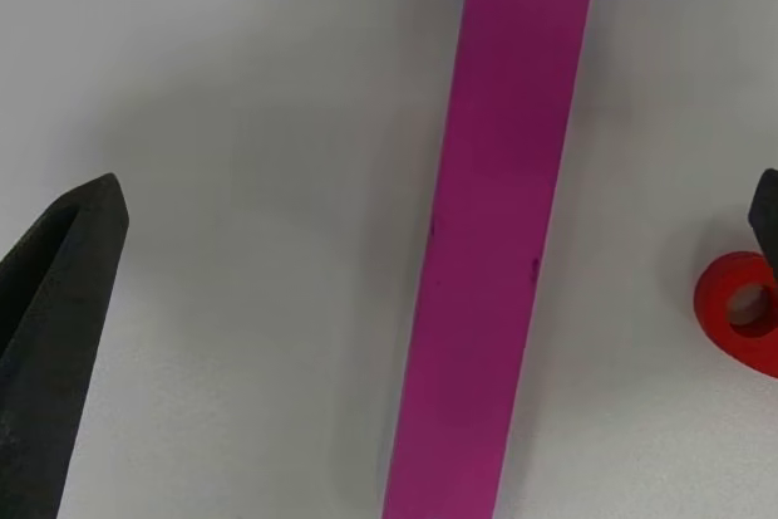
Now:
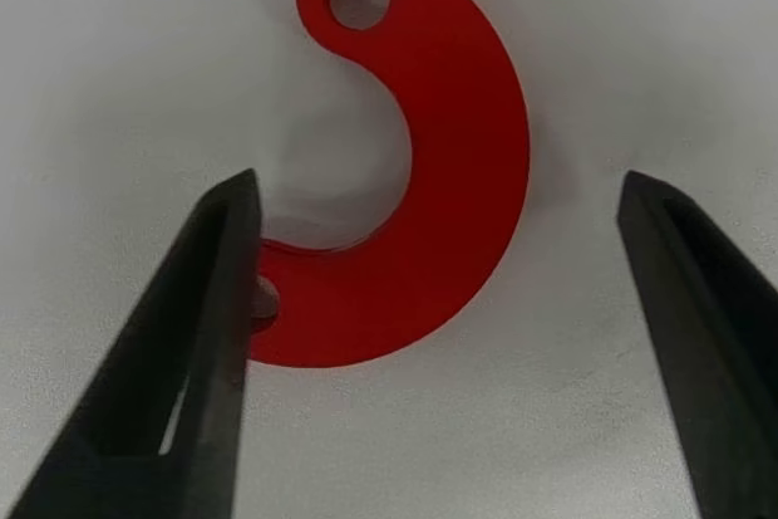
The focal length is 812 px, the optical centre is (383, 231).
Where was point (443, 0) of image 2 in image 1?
out of view
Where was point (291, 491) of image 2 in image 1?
[699, 480]
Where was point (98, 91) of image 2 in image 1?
[662, 82]
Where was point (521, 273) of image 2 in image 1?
out of view
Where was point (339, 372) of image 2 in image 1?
out of view
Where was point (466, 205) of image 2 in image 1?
out of view
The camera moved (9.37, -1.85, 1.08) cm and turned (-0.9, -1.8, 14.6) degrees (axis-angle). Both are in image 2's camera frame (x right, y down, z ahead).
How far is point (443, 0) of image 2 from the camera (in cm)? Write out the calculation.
Match in image 1: out of view, so can't triangulate
Estimated depth ≈ 12.2 cm
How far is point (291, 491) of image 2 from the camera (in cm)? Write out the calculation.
Match in image 1: (699, 480)
Lens distortion: small
With the camera's turn undone = (699, 480) rotated by (0.9, 1.8, -14.6) degrees = (779, 378)
Shift in x = 779 - 291 = 488 px
Pixels from centre = 779 - 383 = 396 px
Depth = (focal length × move right - pixels from centre × move ahead) / shift = (812 × 9.37 - 396 × 1.08) / 488 = (7608.44 - 427.68) / 488 = 7180.76 / 488 = 14.7 cm
